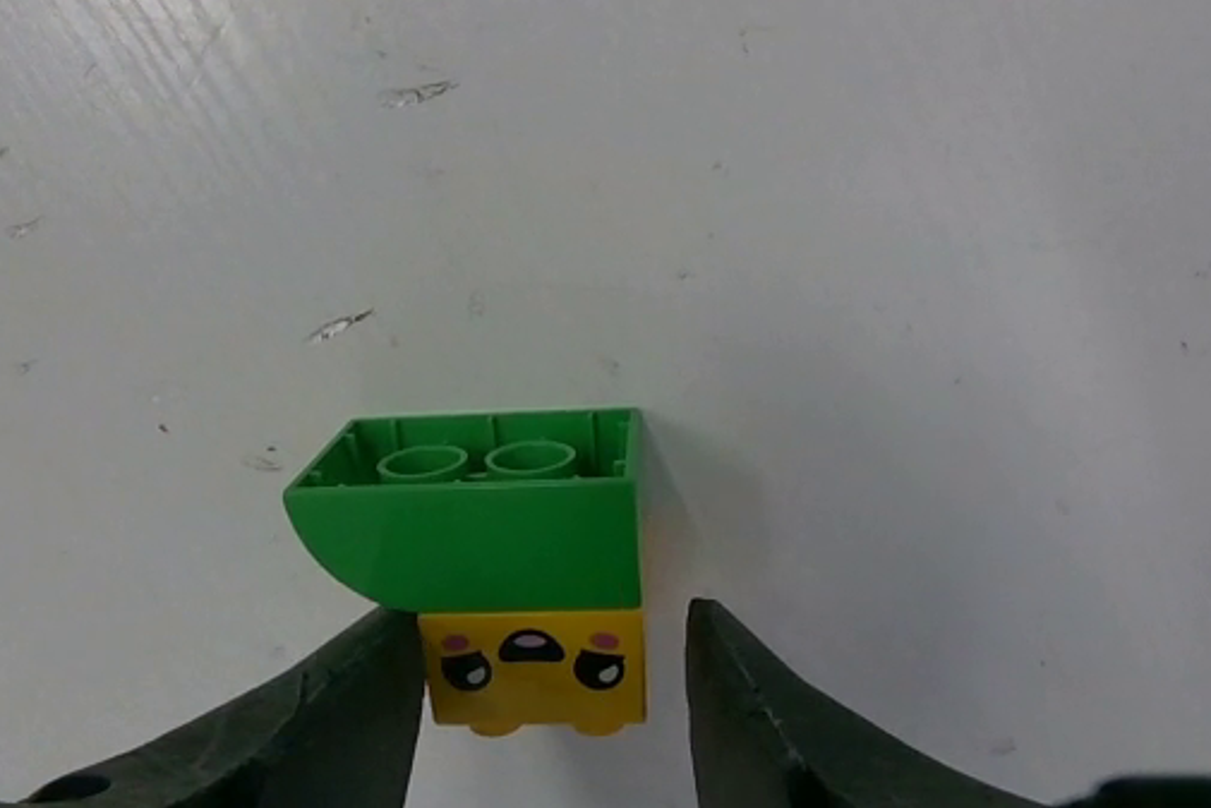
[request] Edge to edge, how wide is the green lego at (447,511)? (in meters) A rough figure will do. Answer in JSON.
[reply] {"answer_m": 0.05}
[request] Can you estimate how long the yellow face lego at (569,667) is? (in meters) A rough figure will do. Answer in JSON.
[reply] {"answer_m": 0.03}
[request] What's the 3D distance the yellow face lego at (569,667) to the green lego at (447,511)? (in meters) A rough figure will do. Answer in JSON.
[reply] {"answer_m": 0.03}
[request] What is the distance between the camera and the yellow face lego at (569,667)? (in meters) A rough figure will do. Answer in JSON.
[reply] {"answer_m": 0.13}
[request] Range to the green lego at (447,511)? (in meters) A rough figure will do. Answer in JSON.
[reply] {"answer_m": 0.12}
